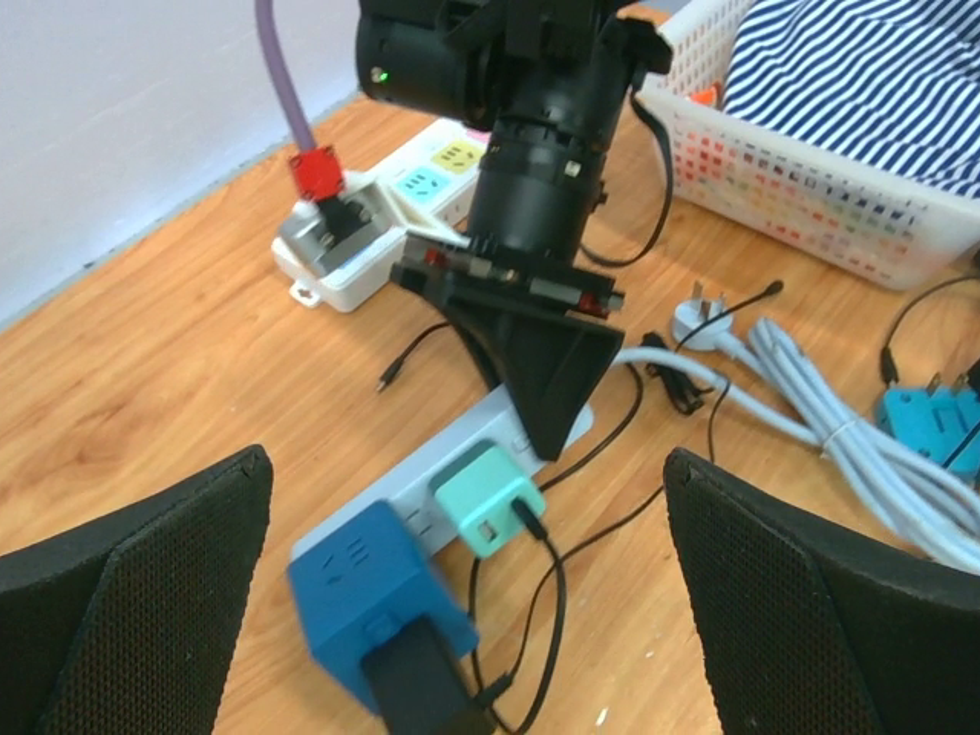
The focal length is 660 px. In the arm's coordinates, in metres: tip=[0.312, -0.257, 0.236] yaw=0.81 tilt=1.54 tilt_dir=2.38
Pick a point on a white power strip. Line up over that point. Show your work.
White power strip: pixel (489, 421)
Where the gripper would land: (520, 694)
Gap right in the image ≈ -0.008 m
Gap up in the image ≈ 0.113 m
Image right, in the arm's axes = (cos(yaw), sin(yaw)) = (cos(0.81), sin(0.81)) = (0.689, 0.724)
Image up, in the arm's axes = (-sin(yaw), cos(yaw)) = (-0.724, 0.689)
Move = gap right × image right + gap up × image up = -0.008 × (0.689, 0.724) + 0.113 × (-0.724, 0.689) = (-0.087, 0.072) m
Target = tip + move = (0.312, -0.257) + (-0.087, 0.072) = (0.225, -0.185) m
Length of the move = √((-0.087)² + 0.072²) = 0.113 m
Lined up to begin with (within 0.02 m)? 0.113 ≥ 0.02, so no
